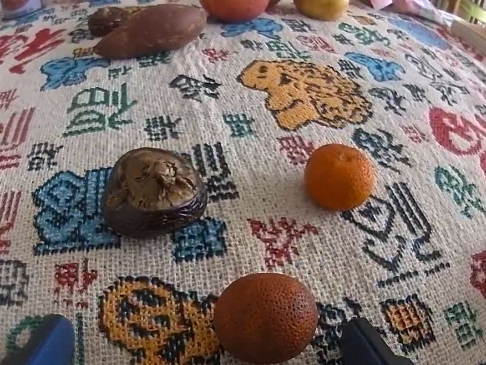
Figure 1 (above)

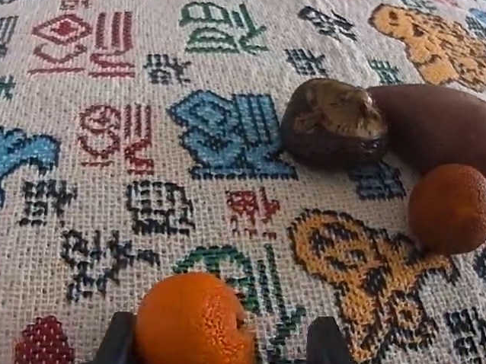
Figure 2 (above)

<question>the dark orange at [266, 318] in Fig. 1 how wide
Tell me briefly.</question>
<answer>My estimate is 3.2 cm.</answer>
